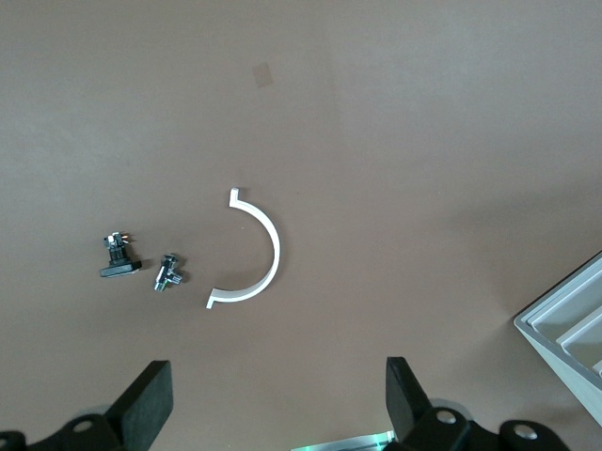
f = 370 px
is point column 285, row 238 closer than 40 inches to the camera
Answer:
Yes
is the cabinet at column 573, row 334 closer than 40 inches to the camera
Answer:
Yes
is point column 266, row 176 closer than 50 inches to the camera
Answer:
Yes
